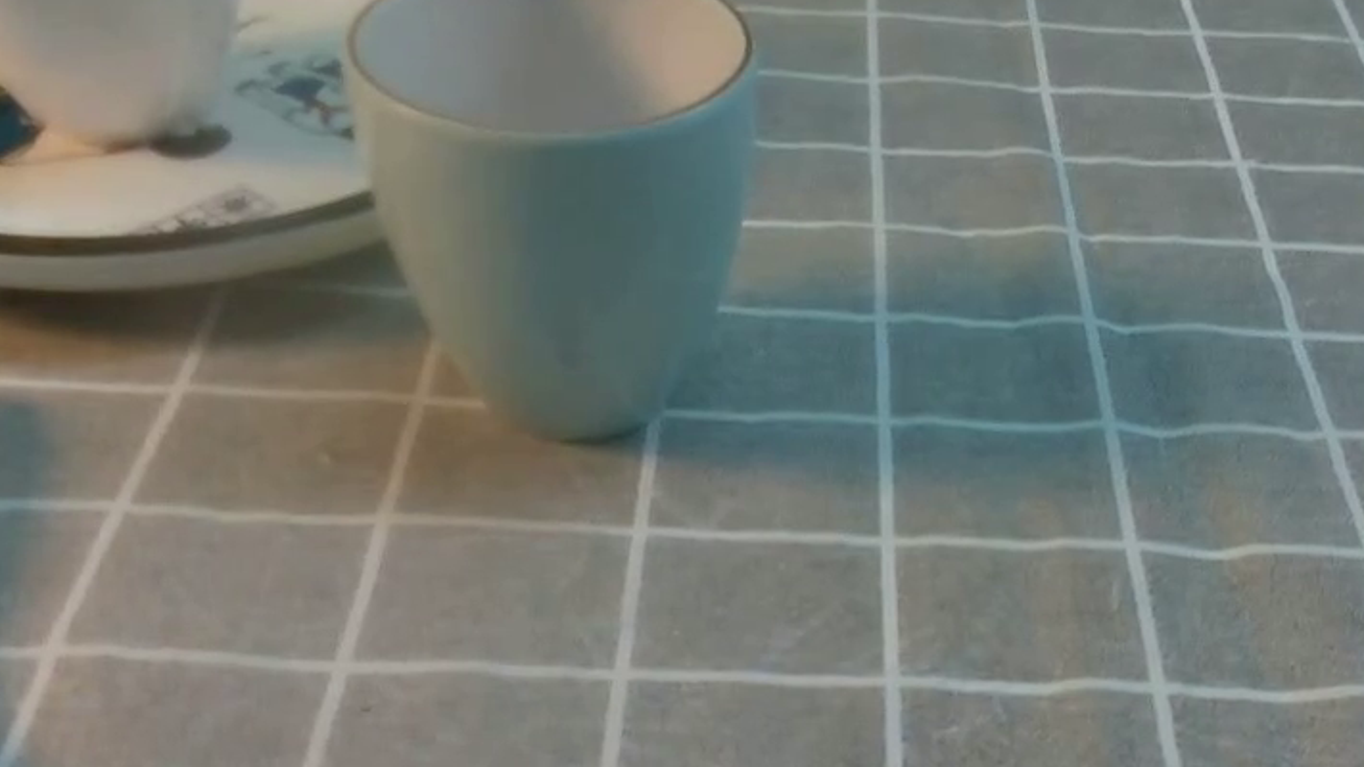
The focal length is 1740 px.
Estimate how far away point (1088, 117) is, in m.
0.478
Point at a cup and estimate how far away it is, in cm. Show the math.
Pixel: (553, 71)
Endpoints: (377, 205), (745, 194)
Size in pixels = sqrt((745 - 377)**2 + (205 - 194)**2) = 368 px
True size ~ 6.7 cm
Depth = focal length * true size / size in pixels = 1740 * 6.7 / 368 = 31.7 cm
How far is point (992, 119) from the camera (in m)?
0.472
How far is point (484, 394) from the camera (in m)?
0.356
